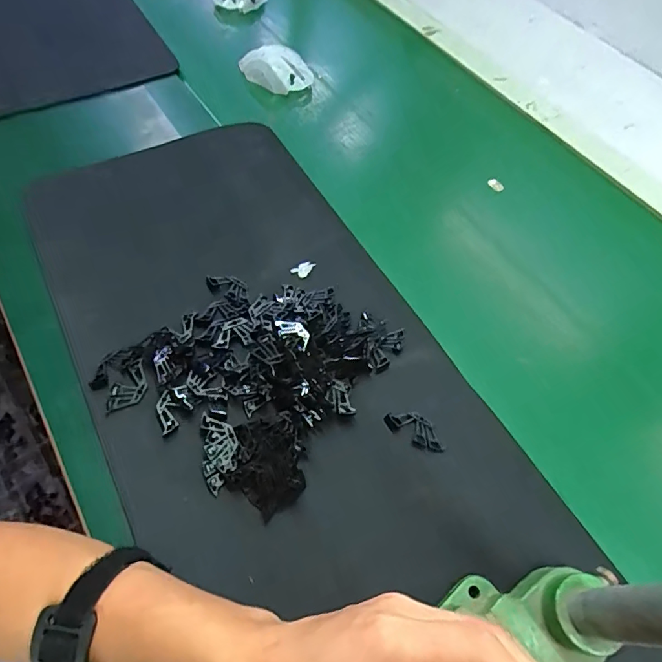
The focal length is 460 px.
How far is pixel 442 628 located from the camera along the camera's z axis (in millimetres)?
201

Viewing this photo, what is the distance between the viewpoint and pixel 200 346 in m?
0.42

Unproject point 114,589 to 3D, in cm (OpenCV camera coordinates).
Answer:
(-12.6, 15.0, 26.8)

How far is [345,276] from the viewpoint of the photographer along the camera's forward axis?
1.558 ft

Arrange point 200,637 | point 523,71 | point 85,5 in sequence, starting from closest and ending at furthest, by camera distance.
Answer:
point 200,637, point 85,5, point 523,71

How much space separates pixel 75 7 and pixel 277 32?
14.91 inches

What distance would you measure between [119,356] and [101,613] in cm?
20.8

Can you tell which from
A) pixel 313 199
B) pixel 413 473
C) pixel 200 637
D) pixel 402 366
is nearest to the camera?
pixel 200 637

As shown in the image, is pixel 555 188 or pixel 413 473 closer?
pixel 413 473

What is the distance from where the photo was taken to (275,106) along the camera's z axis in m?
0.66

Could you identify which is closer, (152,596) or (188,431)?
(152,596)

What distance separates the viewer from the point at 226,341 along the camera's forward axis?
421mm

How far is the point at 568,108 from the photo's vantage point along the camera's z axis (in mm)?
691

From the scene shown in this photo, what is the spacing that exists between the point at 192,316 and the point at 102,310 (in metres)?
0.13

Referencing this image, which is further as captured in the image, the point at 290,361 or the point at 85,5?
the point at 85,5

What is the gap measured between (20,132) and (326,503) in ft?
1.86

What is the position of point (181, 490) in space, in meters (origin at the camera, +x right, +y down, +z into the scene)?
(-0.116, 0.124, 0.359)

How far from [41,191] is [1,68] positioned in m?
0.52

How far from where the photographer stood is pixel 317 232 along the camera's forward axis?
1.728 feet

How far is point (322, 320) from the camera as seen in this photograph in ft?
1.43

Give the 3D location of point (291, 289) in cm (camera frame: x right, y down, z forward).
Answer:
(-3.9, -4.1, 45.7)

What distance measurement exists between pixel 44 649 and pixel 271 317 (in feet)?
0.91

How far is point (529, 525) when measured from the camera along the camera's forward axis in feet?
1.20
